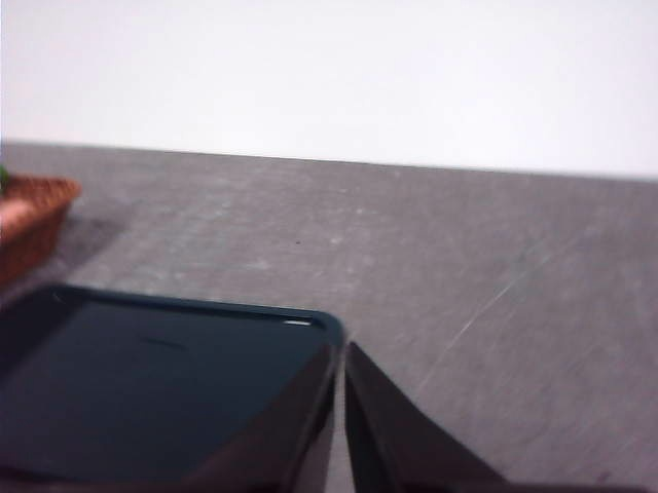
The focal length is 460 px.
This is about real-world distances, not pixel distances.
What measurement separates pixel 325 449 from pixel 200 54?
2.289 feet

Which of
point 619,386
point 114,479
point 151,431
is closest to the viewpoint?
point 114,479

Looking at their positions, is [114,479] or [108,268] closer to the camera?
[114,479]

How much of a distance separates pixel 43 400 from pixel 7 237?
5.93 inches

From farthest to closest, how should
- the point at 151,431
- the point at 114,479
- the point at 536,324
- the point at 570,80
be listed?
the point at 570,80
the point at 536,324
the point at 151,431
the point at 114,479

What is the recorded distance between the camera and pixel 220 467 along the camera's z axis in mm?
68

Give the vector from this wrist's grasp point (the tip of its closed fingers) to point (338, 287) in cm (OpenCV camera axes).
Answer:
(0.0, 0.8, 28.7)

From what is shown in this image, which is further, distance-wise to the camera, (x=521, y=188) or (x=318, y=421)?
(x=521, y=188)

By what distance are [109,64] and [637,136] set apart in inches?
30.69

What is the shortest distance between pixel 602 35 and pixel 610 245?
30.0cm

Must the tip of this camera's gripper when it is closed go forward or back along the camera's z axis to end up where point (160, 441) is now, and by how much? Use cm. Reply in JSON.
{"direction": "forward", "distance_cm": 13.9}

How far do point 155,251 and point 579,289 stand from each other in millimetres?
400

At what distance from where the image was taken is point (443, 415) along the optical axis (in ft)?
0.934

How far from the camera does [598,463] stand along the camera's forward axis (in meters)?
0.254

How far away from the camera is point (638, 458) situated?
25.7 cm

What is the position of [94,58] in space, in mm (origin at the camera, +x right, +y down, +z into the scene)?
(-372, -287, 712)

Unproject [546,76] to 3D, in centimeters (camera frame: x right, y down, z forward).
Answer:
(28.2, -22.8, 62.9)

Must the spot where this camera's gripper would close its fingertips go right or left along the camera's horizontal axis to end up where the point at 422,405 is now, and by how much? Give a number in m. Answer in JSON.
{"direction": "right", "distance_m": 0.052}

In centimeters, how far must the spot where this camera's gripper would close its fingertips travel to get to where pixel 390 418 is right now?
4.3

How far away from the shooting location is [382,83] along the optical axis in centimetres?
66.5

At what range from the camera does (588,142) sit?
661 millimetres

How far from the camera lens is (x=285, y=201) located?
0.586m

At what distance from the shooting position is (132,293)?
388mm

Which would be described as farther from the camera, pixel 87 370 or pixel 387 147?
pixel 387 147

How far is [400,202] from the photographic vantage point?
58.3 cm

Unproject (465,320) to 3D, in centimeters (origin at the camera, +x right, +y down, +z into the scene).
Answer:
(10.1, 6.0, 36.8)

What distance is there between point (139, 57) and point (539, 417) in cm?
70.8
